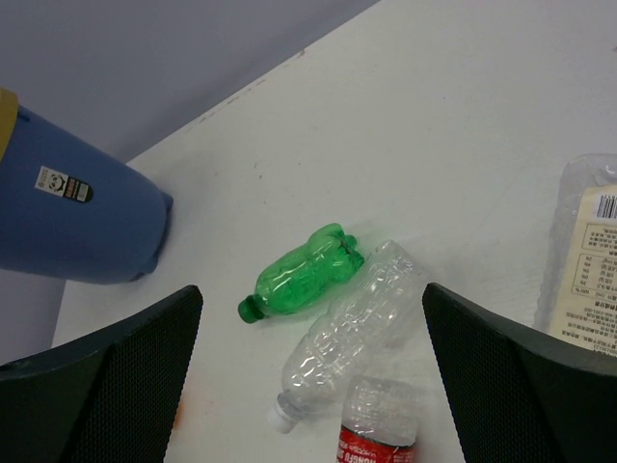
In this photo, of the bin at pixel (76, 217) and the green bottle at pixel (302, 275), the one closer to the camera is the green bottle.
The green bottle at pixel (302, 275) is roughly 6.0 centimeters across.
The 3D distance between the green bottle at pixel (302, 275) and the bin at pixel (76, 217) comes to 34.0 centimeters.
